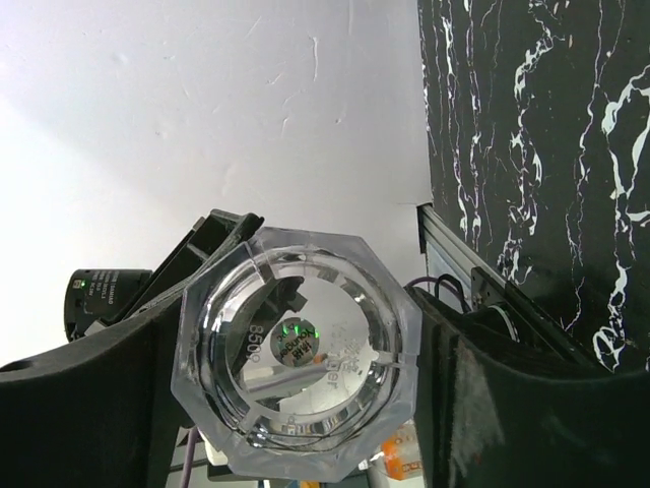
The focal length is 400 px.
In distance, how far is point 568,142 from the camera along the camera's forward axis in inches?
11.61

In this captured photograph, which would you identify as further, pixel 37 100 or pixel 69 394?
pixel 37 100

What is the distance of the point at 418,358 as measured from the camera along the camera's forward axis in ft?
0.391

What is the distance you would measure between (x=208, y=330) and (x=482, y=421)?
0.081 meters

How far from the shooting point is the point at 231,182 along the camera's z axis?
2.119ft

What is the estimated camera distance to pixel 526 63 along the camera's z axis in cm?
32.4

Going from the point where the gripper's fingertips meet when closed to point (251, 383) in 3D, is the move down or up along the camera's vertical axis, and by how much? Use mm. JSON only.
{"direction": "down", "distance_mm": 26}

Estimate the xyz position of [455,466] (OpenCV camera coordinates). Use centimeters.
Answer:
(3.0, 5.1, 9.2)

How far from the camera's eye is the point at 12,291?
0.679 m

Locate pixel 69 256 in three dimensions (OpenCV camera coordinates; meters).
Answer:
(-0.431, 0.015, 0.666)

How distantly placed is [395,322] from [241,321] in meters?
0.048

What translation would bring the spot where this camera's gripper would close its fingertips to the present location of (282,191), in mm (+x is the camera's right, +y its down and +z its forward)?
(-63, -110, 513)

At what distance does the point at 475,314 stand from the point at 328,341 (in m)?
0.354

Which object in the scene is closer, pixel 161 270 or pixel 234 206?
pixel 161 270

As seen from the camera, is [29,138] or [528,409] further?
[29,138]

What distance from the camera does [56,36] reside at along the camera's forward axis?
533 millimetres

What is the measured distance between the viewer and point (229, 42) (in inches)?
22.05

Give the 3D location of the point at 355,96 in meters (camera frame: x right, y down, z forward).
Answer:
(0.046, -0.232, 0.609)

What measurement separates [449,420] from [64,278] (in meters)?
0.755

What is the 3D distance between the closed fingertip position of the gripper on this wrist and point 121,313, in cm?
12.8

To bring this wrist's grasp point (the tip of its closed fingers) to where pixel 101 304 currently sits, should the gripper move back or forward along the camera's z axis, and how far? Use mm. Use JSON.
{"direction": "forward", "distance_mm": 120}

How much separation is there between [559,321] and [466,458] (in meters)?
0.326

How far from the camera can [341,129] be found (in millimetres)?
629

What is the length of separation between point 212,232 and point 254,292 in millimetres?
103

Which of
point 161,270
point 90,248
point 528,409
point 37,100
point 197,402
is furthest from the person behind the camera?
point 90,248

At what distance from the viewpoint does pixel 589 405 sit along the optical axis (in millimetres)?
48

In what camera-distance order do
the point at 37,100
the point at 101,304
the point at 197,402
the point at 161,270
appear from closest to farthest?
the point at 197,402, the point at 161,270, the point at 101,304, the point at 37,100
